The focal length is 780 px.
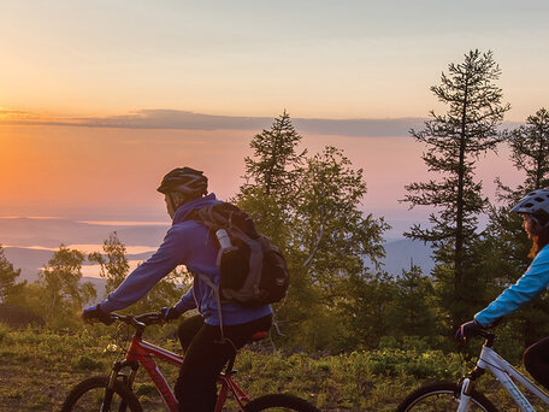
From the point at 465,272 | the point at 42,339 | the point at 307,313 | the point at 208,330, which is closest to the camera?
the point at 208,330

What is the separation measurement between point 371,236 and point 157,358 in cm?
5123

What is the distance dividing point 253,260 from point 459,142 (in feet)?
173

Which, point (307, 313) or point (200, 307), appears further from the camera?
point (307, 313)

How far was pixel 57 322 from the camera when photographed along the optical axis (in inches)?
823

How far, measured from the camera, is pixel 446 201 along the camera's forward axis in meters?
54.0

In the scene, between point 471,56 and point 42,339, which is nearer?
point 42,339

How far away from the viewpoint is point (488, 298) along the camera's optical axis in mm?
47808

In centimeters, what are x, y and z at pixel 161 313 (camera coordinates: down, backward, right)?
(86, -612, -89)

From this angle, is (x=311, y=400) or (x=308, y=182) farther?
(x=308, y=182)

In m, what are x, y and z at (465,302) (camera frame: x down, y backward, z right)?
(6.04, -48.03, 11.84)

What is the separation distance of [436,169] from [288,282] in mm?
51605

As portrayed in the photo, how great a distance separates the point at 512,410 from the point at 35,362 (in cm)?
807

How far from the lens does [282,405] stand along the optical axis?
551 cm

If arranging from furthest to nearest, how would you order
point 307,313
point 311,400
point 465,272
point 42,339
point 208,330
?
point 307,313
point 465,272
point 42,339
point 311,400
point 208,330

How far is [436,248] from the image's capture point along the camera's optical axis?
2068 inches

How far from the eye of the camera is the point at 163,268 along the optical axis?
569cm

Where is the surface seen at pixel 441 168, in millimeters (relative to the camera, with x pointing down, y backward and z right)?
(-2656, -55710, 11882)

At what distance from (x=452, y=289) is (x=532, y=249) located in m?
43.4

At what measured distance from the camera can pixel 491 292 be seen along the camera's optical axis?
158 feet

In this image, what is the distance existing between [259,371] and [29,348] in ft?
15.8

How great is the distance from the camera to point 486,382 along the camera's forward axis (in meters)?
11.2

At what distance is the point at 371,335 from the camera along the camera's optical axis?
46.5m
